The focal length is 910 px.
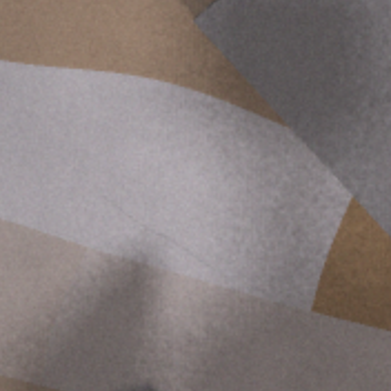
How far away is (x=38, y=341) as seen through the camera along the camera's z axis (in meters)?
0.237

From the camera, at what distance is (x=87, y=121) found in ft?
0.686

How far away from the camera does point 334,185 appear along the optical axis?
20.8 cm

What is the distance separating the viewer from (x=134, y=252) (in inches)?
8.75

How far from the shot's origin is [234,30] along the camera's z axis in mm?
191

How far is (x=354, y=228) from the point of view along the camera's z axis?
0.211 metres

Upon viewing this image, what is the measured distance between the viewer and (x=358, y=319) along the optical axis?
22.2 cm

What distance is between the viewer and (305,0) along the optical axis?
0.186m
